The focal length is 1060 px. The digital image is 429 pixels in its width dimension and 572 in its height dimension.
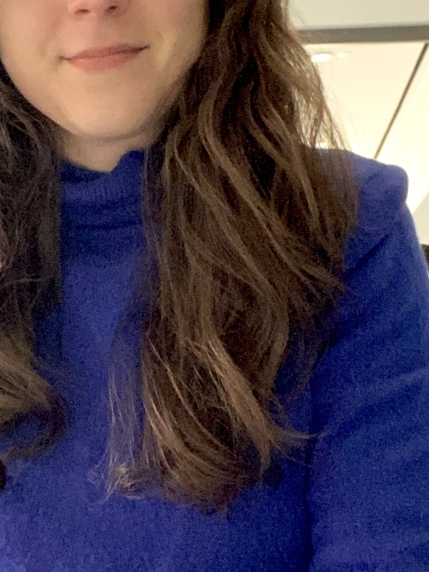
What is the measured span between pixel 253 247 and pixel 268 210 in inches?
1.3

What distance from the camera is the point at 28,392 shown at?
0.80 m

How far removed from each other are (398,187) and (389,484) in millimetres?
262

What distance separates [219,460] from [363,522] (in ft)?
0.36

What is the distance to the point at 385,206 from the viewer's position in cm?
87

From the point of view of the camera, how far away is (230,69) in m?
0.89

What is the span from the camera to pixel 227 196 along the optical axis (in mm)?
856

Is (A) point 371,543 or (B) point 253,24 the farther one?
(B) point 253,24

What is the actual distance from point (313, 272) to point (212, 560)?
0.74 feet

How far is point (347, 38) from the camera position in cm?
469

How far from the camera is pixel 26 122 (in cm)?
93

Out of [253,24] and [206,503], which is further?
[253,24]

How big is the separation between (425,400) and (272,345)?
0.12 meters

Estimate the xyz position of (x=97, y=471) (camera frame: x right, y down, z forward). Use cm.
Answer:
(-9, 14, 79)

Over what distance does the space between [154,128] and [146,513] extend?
1.08 ft

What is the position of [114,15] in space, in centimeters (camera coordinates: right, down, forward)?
(-8, -22, 84)

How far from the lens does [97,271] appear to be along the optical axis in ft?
2.88

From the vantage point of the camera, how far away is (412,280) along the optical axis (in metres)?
0.85

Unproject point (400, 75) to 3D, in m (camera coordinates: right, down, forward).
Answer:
(0.92, -1.06, 5.38)

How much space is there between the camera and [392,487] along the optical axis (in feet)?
2.50
